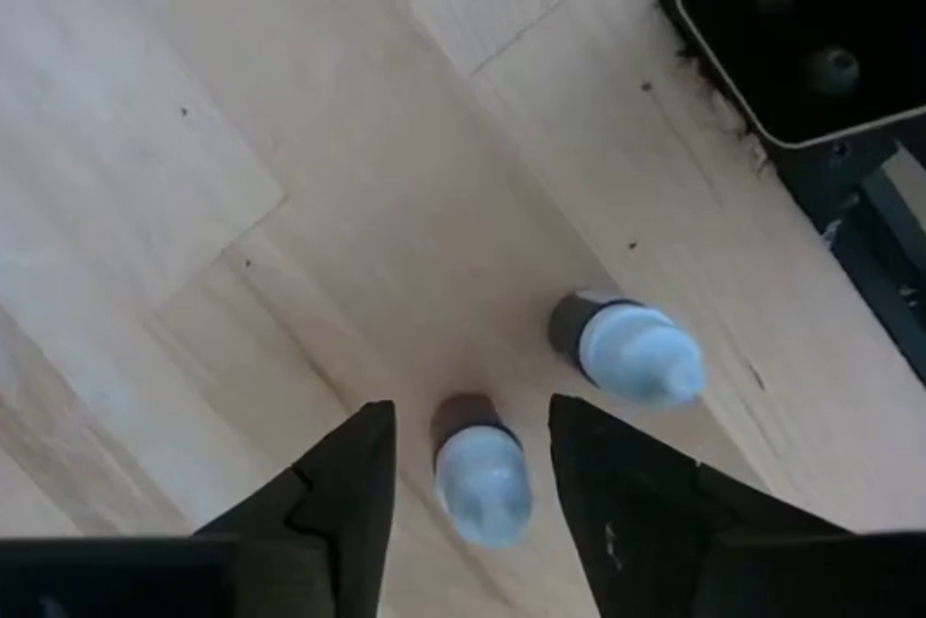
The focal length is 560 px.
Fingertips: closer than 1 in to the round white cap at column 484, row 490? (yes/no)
Yes
